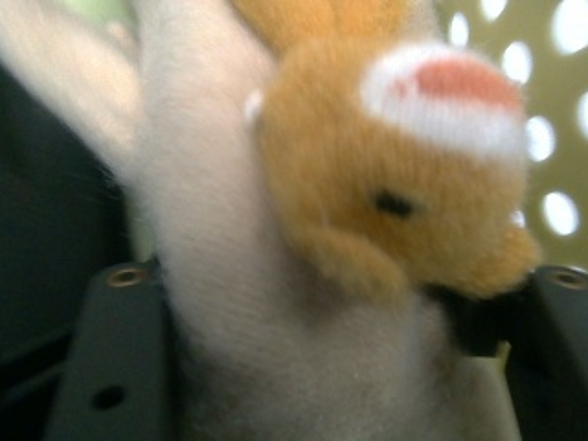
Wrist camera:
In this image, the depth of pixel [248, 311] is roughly 0.070 m.
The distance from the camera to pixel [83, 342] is 0.060 m.
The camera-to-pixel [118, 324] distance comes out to 0.064 m.
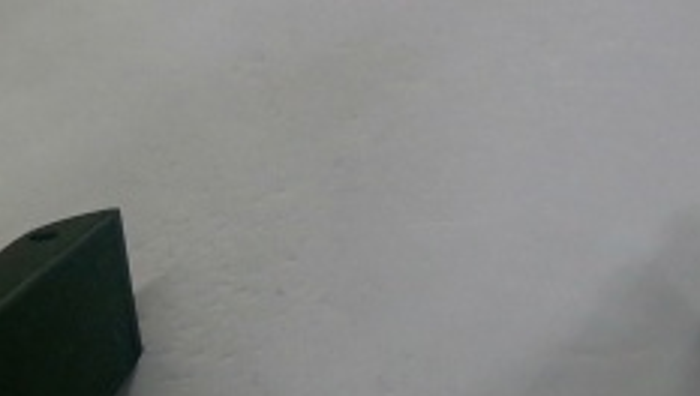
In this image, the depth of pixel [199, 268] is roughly 0.104 m.
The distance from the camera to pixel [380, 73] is 0.122 m.
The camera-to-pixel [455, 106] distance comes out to 0.118 m.
